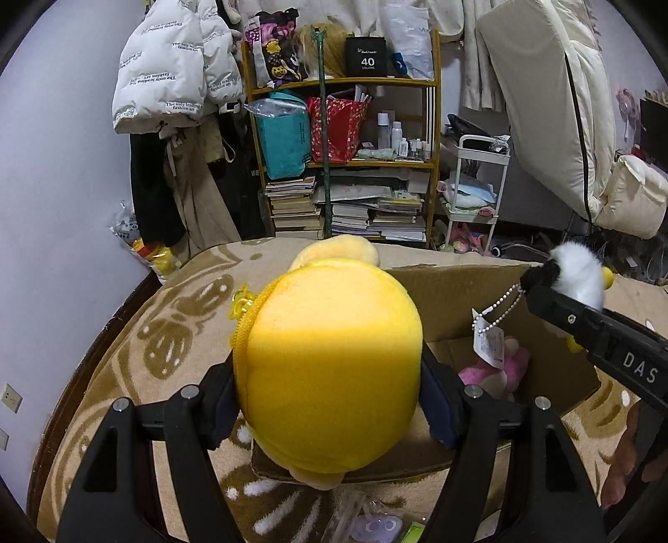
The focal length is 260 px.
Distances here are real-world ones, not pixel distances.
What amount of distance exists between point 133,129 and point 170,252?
54.3cm

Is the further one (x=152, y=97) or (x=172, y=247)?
(x=172, y=247)

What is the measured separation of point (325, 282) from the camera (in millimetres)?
90

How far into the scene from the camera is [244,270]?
1.333 ft

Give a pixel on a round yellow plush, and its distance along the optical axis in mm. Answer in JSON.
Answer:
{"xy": [334, 359], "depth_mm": 80}

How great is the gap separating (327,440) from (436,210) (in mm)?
1001

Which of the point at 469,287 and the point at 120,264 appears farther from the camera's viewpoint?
the point at 120,264

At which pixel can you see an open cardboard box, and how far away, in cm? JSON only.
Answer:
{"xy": [451, 288], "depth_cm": 21.0}

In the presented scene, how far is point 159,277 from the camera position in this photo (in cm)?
96.9

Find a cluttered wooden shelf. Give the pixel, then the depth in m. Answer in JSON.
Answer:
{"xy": [347, 167], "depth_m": 0.938}

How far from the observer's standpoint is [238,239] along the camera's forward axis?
3.353ft

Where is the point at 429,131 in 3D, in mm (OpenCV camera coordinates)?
(412, -586, 897)

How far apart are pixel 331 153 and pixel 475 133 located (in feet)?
1.672

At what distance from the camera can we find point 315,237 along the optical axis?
1.048m

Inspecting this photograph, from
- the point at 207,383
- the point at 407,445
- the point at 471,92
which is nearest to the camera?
the point at 207,383

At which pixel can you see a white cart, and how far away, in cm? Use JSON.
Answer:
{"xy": [476, 180], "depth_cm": 86.2}

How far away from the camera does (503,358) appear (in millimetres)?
175

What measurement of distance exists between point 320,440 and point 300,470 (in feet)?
0.070

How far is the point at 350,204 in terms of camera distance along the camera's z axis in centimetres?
101.3

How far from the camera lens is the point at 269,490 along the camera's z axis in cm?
15.6

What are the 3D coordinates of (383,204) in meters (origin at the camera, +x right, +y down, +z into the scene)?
(0.212, -0.273, 0.992)
